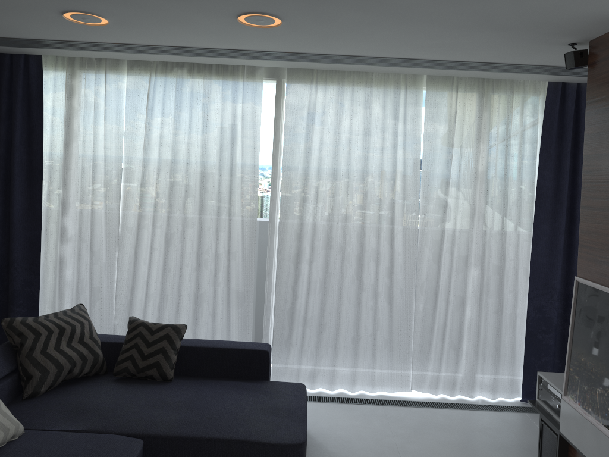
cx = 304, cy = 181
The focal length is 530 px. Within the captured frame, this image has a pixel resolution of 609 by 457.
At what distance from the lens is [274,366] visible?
4.20 m

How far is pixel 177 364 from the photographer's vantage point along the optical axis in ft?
11.8

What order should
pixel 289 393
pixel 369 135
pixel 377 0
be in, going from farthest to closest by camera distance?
pixel 369 135
pixel 289 393
pixel 377 0

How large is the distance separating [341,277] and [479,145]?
1512 millimetres

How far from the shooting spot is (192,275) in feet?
14.0

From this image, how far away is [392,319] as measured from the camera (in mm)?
4158

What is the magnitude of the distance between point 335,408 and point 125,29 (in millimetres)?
3014

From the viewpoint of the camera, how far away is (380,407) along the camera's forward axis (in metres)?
3.95

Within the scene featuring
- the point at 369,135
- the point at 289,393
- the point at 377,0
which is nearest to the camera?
the point at 377,0

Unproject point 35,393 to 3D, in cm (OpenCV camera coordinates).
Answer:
(-157, 124, 307)

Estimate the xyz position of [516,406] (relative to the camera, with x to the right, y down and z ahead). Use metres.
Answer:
(1.65, 1.75, 4.08)

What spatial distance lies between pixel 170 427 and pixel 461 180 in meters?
2.76

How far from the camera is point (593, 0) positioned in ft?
7.80

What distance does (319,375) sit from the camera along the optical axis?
13.8 feet

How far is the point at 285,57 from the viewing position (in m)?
3.76

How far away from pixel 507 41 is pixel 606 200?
1.06m

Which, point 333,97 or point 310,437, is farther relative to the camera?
point 333,97

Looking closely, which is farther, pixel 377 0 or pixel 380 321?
pixel 380 321

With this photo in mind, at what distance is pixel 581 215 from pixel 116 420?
2.82 meters

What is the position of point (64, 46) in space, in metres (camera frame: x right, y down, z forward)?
(-1.73, -0.97, 3.79)

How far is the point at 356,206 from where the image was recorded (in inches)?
166

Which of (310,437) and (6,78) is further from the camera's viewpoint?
(6,78)

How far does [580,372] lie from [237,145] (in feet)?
9.22
